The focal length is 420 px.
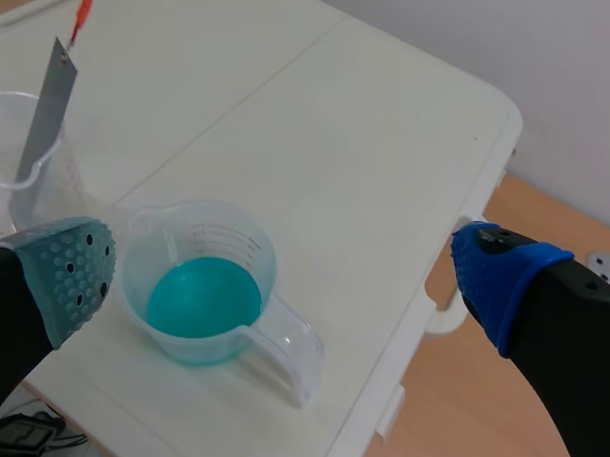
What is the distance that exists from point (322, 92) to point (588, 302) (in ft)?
1.460

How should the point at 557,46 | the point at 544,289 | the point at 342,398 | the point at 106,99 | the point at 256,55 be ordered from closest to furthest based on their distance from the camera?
1. the point at 544,289
2. the point at 342,398
3. the point at 106,99
4. the point at 256,55
5. the point at 557,46

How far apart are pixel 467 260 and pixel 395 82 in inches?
17.76

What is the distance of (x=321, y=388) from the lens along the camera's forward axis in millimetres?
309

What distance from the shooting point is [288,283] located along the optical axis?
350 mm

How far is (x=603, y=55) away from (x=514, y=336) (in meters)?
0.628

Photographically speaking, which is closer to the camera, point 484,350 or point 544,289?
point 544,289

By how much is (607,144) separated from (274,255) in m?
0.621

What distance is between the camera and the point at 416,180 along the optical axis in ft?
1.413

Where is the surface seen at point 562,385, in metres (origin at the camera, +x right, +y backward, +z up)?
(0.048, -0.075, -0.029)

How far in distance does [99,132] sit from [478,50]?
0.544 m

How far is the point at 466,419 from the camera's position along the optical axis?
20.51 inches

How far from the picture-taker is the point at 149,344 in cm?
30.6

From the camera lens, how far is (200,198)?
0.381 m

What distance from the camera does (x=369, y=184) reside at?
41.9cm

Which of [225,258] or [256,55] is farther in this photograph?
[256,55]

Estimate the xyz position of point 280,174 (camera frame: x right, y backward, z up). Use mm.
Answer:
(-24, -408, 52)

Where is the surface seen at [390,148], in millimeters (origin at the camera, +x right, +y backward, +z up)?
(93, -450, 87)

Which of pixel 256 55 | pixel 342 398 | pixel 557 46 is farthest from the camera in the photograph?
pixel 557 46

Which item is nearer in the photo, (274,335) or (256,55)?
(274,335)

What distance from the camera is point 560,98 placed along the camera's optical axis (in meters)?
0.608

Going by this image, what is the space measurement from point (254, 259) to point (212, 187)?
0.126 m

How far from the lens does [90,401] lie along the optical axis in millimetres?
281
